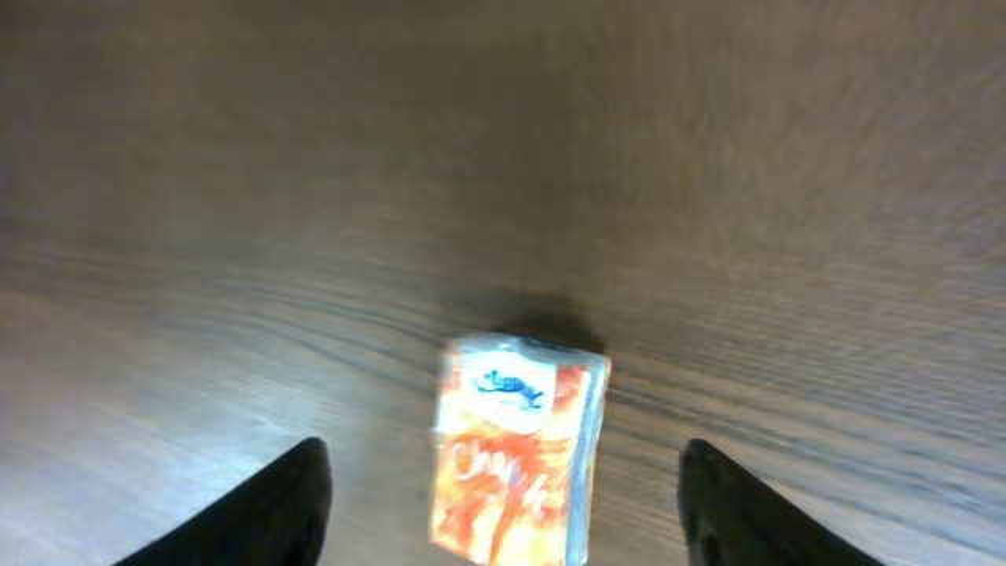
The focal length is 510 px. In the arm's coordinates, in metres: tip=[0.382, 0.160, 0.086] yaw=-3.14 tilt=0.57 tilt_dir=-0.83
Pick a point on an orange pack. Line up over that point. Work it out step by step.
Orange pack: pixel (522, 385)
Spot straight below the gripper: (586, 390)
Gap right in the image ~ -0.020 m
Gap up in the image ~ 0.000 m
Image right, in the arm's axes = (cos(yaw), sin(yaw)) = (cos(-3.14), sin(-3.14)) = (-1.000, -0.002)
Image up, in the arm's axes = (-sin(yaw), cos(yaw)) = (0.002, -1.000)
Move = gap right * image right + gap up * image up = -0.020 * (-1.000, -0.002) + 0.000 * (0.002, -1.000) = (0.020, 0.000) m
New position = tip + move = (0.382, 0.160) + (0.020, 0.000) = (0.402, 0.160) m
Distance to move = sqrt(0.020**2 + 0.000**2) = 0.02000 m
Already lined up (within 0.02 m)? 0.02000 >= 0.02, so no
